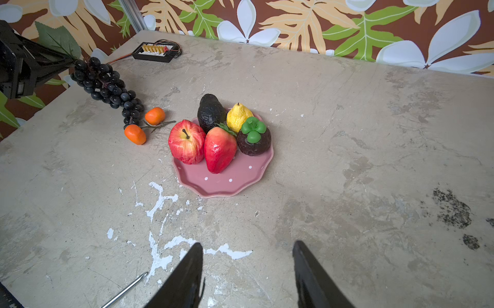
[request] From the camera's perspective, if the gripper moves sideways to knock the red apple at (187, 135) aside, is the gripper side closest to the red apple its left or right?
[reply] left
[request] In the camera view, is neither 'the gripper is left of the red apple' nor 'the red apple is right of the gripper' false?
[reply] no
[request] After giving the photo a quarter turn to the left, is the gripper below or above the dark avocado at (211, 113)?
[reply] above
